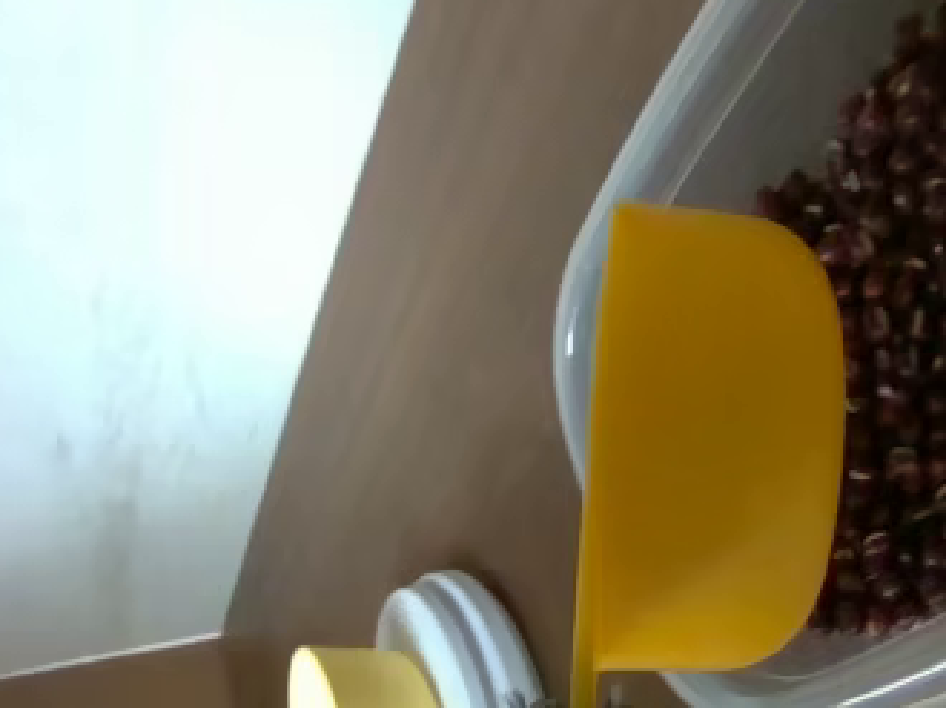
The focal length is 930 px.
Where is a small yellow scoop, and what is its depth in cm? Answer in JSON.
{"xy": [718, 342], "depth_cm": 9.9}
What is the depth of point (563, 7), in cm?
35.7
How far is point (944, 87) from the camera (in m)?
0.160
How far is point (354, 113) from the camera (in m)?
0.535
